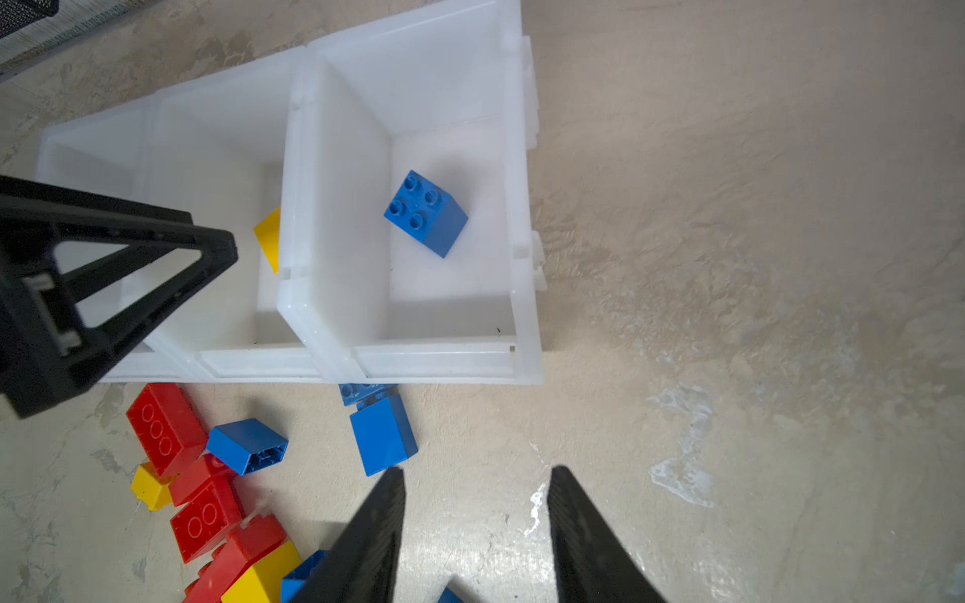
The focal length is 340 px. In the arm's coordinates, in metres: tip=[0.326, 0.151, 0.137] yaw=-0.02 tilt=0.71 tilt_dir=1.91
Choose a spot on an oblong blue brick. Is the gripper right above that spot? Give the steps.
Oblong blue brick: pixel (383, 433)
Where the gripper would land: (532, 422)
Offset right in the picture ~ -0.094 m
Offset up in the picture ~ -0.008 m
Picture right, in the arm's axes = (cos(yaw), sin(yaw)) = (cos(-0.02), sin(-0.02)) = (1.000, -0.020)
Picture up, in the arm's axes = (-sin(yaw), cos(yaw)) = (0.020, 1.000)
Move = offset right * picture right + offset up * picture up = -0.094 * (1.000, -0.020) + (-0.008) * (0.020, 1.000) = (-0.094, -0.006) m
New position = tip + move = (0.326, 0.151) + (-0.094, -0.006) = (0.232, 0.145) m
Length of the move = sqrt((-0.094)**2 + (-0.006)**2) = 0.094 m
Lined up (within 0.02 m)? 0.094 >= 0.02, so no
